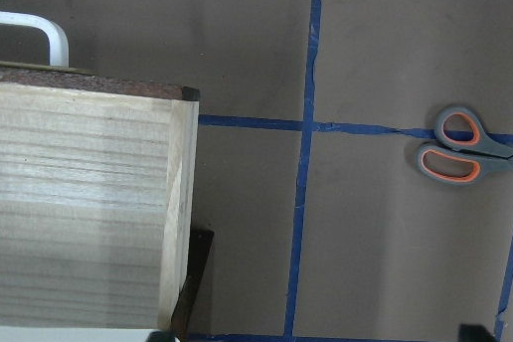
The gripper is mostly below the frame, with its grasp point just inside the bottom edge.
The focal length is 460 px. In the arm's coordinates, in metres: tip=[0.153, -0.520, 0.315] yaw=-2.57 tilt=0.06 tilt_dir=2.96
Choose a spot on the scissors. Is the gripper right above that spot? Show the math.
Scissors: pixel (488, 156)
Where the gripper would land: (278, 181)
Error right in the image: about 0.217 m
Error up in the image: about 0.018 m
Image right, in the arm's axes = (cos(yaw), sin(yaw)) = (cos(-2.57), sin(-2.57)) = (-0.841, -0.541)
Image up, in the arm's axes = (-sin(yaw), cos(yaw)) = (0.541, -0.841)
Move = error right * image right + error up * image up = 0.217 * (-0.841, -0.541) + 0.018 * (0.541, -0.841) = (-0.173, -0.133) m
Goal = tip + move = (0.153, -0.520) + (-0.173, -0.133) = (-0.020, -0.653) m
Length of the move = sqrt((-0.173)^2 + (-0.133)^2) = 0.218 m
Lined up (within 0.02 m)? 0.218 >= 0.02, so no
